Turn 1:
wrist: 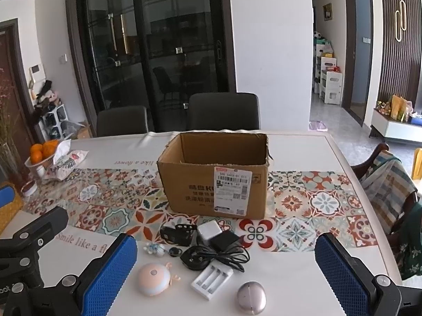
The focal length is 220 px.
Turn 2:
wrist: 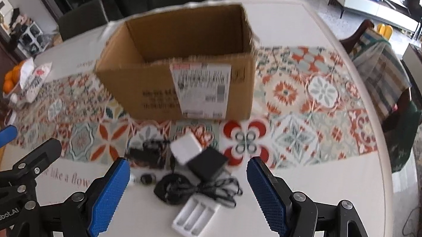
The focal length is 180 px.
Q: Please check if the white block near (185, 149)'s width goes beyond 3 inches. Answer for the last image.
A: No
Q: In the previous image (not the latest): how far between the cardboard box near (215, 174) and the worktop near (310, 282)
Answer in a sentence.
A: The actual distance between the cardboard box near (215, 174) and the worktop near (310, 282) is close to 11.2 inches.
